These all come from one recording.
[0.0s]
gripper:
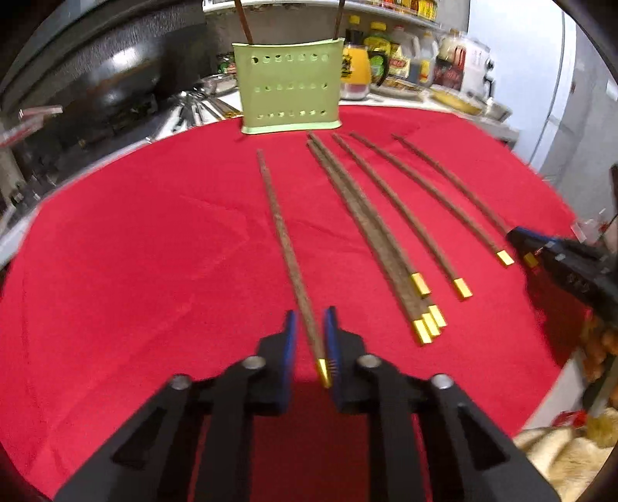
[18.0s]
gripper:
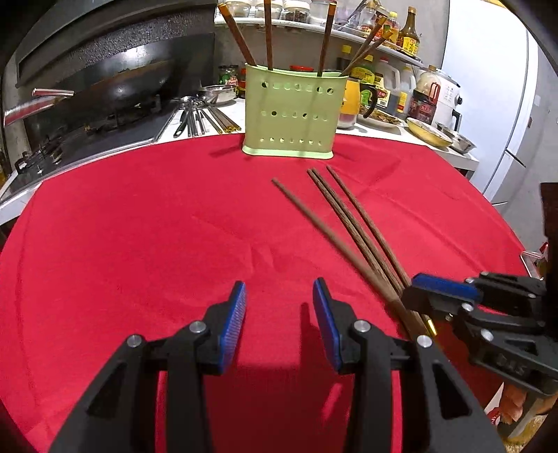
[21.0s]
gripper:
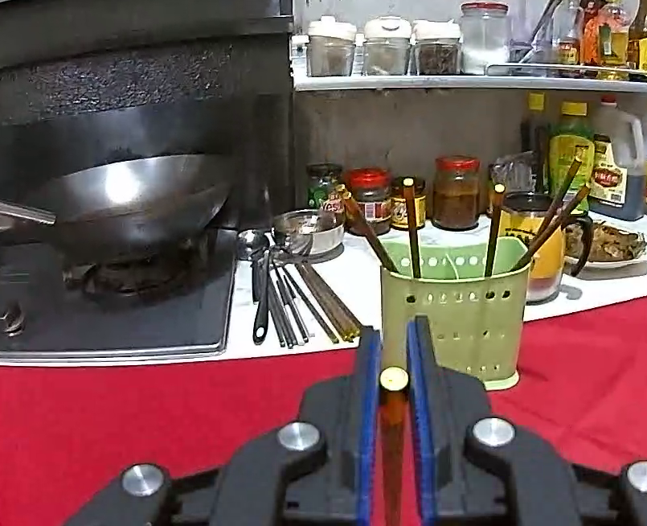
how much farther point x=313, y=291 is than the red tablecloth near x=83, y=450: 29.5cm
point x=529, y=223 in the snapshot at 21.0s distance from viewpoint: 57.3cm
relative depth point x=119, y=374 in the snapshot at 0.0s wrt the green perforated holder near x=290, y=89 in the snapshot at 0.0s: -14.1cm
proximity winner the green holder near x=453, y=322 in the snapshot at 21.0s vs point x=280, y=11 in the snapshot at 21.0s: the green holder near x=453, y=322 in the snapshot at 21.0s
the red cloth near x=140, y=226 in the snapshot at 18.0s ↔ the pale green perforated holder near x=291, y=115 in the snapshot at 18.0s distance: 23.1cm
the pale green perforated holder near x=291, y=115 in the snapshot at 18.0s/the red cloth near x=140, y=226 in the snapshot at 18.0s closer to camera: the red cloth
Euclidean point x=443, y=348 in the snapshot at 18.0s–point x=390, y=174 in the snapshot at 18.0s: 26.8cm
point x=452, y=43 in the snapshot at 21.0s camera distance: 75.1cm
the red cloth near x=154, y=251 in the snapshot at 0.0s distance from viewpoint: 16.3cm
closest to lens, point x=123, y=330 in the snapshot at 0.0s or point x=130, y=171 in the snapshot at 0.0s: point x=123, y=330 in the snapshot at 0.0s
